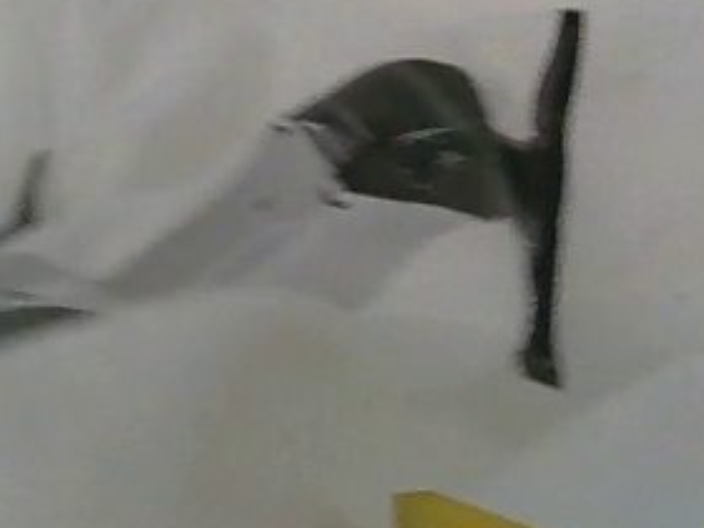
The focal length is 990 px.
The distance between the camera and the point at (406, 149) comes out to 27.9 cm.
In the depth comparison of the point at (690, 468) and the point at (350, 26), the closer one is the point at (690, 468).
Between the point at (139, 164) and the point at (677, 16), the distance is 16.3 cm.
